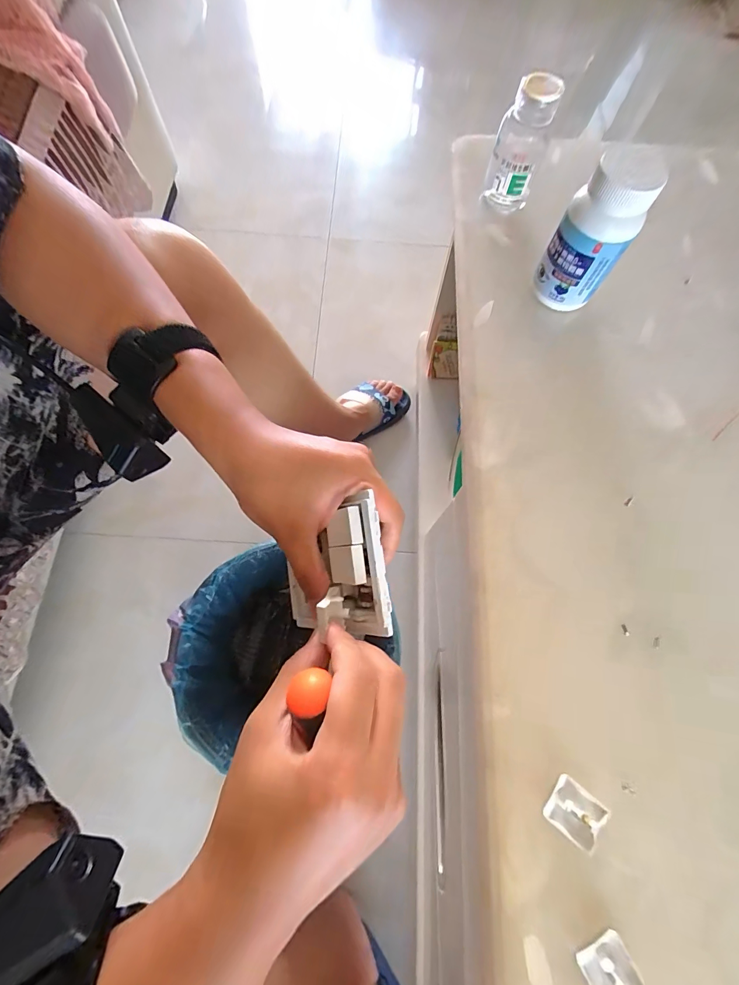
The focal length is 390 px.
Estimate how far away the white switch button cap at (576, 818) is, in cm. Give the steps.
Edge pixels: (550, 793), (598, 834)
True size ≈ 4.0 cm
Size in the image = √((598 - 550)² + (834 - 793)²) = 63 px
Depth = focal length × true size / size in the image = 390 × 4.0 / 63 = 24.8 cm
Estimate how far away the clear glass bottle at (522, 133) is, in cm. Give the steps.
Edge pixels: (543, 71), (498, 210)
True size ≈ 13.9 cm
Size in the image = √((543 - 498)² + (210 - 71)²) = 146 px
Depth = focal length × true size / size in the image = 390 × 13.9 / 146 = 37.1 cm
